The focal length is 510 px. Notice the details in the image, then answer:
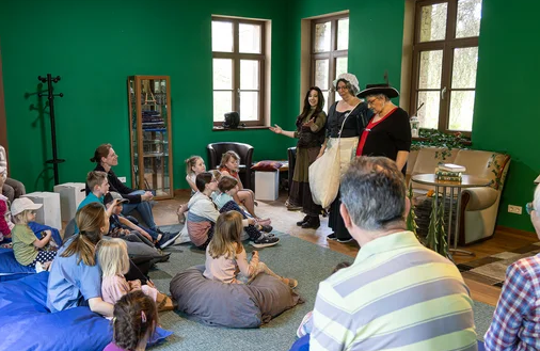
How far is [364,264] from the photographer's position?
1.27m

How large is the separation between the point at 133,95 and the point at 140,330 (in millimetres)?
5462

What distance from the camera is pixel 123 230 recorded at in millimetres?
4262

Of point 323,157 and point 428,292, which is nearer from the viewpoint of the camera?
point 428,292

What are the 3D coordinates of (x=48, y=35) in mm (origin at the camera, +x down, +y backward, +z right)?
(-1744, -6339, -2762)

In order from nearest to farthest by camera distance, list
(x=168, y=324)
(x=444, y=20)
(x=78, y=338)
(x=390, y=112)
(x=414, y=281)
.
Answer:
(x=414, y=281) < (x=78, y=338) < (x=168, y=324) < (x=390, y=112) < (x=444, y=20)

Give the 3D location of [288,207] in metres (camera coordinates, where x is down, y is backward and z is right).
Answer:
(0.39, -6.19, 0.23)

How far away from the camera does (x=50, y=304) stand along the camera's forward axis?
9.62 ft

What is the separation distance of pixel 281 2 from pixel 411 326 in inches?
299

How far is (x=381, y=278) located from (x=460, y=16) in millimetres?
5481

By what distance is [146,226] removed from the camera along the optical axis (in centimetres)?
497

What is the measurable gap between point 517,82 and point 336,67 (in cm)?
291

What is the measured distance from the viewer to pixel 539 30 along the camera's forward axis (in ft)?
16.5

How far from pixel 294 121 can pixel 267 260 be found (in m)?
4.32

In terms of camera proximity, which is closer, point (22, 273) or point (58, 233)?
point (22, 273)

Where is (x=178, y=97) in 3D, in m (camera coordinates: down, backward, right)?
(-1.13, -7.34, -1.32)

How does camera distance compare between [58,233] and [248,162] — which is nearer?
[58,233]

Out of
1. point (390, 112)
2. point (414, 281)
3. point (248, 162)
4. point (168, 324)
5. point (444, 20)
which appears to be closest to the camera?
point (414, 281)

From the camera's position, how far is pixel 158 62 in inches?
281

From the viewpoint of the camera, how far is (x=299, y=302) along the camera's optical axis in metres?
3.50

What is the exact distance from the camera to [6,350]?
243 cm

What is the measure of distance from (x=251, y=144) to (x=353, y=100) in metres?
3.57

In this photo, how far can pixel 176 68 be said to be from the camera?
729 centimetres
